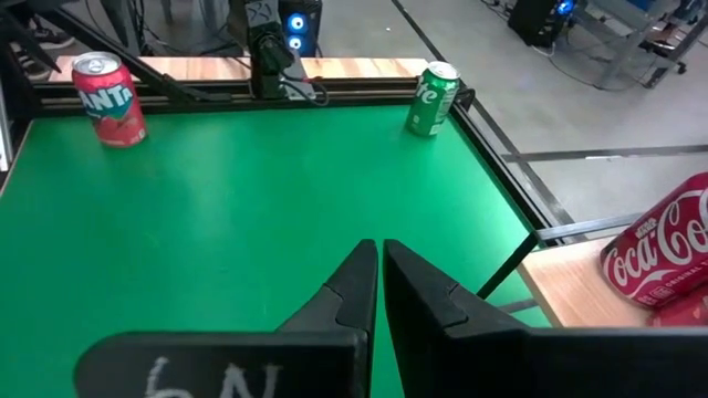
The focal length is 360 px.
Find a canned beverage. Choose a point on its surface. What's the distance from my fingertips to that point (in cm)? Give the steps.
Where the fingertips would meet: pixel (386, 256), depth ≈ 10.9 cm
Canned beverage: pixel (438, 83), depth ≈ 58.5 cm
Forward = object depth - fingertip depth = 58.5 - 10.9 = 47.6 cm
Right of the fingertips ≈ 13.1 cm
Down from the fingertips ≈ -20.1 cm
Straight-line distance = √(forward² + right² + down²) = √(47.6² + 13.1² + (-20.1)²) = 53.3 cm
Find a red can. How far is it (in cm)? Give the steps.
Location: (100, 73)
Edge pixels: (91, 52), (129, 146)
Apparent size = √((129 - 91)² + (146 - 52)²) = 101 px
Physical size ≈ 13.1 cm
Distance from the camera = focal length · physical size / apparent size = 360 · 13.1 / 101 = 46.7 cm
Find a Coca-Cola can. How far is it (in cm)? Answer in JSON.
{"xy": [655, 255], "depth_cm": 27.7}
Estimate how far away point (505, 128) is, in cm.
222.6
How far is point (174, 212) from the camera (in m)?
0.471
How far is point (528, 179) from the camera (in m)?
1.937
